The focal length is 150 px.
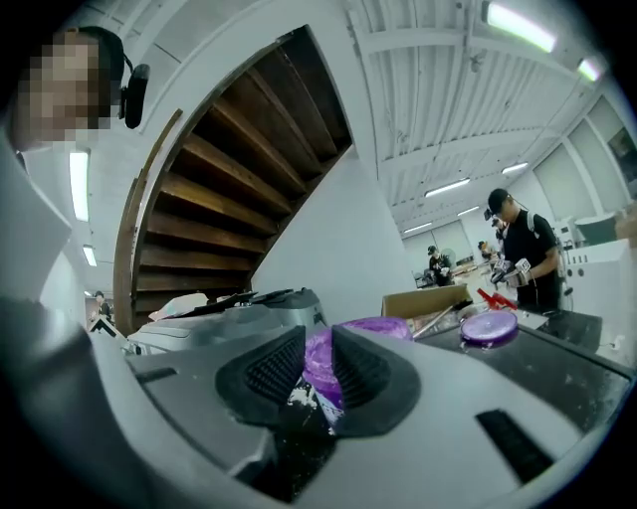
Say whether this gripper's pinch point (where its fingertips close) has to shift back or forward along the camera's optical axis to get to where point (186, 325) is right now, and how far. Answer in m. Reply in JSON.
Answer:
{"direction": "forward", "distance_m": 0.219}

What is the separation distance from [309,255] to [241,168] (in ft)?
3.309

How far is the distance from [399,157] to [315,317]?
2.410 m

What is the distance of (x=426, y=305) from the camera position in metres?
0.778

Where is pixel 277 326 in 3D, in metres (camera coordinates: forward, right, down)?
(0.582, -0.172, 0.314)

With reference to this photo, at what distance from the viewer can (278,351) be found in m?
0.074

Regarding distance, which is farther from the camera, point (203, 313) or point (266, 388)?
point (203, 313)

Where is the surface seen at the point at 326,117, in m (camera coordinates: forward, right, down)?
(1.166, 0.086, -1.303)

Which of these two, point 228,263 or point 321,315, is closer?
point 321,315

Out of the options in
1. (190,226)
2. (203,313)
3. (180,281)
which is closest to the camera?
(203,313)

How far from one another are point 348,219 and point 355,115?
3.189 feet

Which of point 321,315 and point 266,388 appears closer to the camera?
point 266,388

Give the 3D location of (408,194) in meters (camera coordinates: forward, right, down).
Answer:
(3.054, 2.099, -1.343)

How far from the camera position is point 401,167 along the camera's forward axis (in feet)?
6.812

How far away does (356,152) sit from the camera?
1487mm

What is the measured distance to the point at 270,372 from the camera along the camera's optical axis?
0.218 feet

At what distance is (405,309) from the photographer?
2.694ft

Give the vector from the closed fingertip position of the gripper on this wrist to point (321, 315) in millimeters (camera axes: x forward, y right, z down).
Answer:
(1084, 39, 476)

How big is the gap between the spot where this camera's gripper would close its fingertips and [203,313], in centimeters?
53.8

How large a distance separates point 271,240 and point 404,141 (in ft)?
7.267

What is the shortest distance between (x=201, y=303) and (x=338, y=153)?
1.798 m

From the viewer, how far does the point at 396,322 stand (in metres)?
0.217

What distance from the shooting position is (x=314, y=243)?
154.9 cm

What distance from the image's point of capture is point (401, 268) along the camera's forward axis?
4.265ft

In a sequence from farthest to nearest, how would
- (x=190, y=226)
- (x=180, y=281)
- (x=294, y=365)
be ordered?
(x=180, y=281)
(x=190, y=226)
(x=294, y=365)

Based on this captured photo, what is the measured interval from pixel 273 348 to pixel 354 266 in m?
1.393

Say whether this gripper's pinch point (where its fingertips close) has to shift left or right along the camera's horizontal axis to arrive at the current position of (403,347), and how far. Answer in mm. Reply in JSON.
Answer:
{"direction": "right", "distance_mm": 53}
